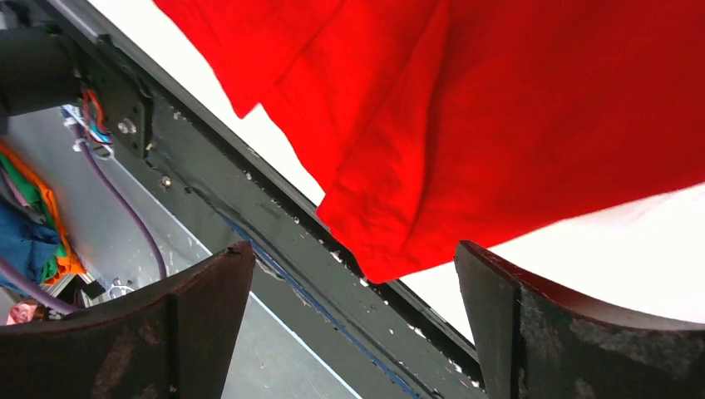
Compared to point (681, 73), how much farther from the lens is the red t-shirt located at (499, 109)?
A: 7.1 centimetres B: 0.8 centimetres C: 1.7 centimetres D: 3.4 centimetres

D

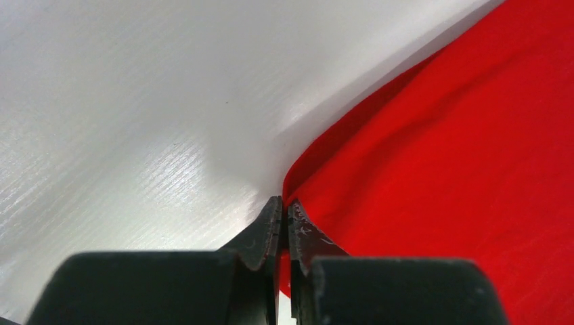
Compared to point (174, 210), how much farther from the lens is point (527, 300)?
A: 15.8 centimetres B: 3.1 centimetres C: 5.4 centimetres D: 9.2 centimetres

C

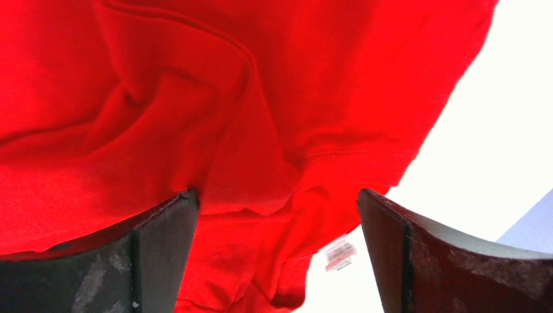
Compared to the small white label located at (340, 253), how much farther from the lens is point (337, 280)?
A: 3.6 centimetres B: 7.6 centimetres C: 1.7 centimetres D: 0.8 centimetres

A

